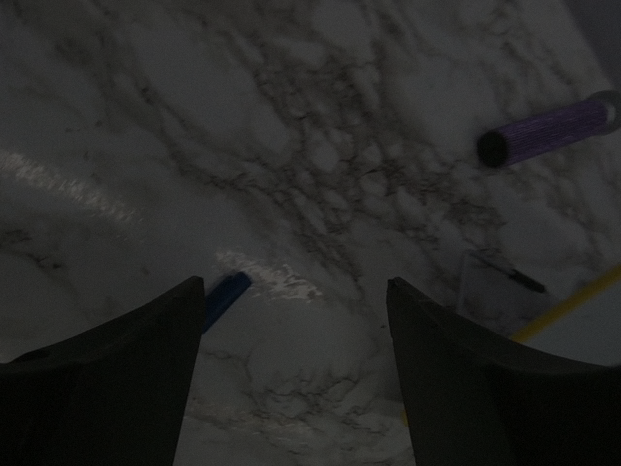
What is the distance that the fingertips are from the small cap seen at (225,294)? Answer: Around 0.089 meters.
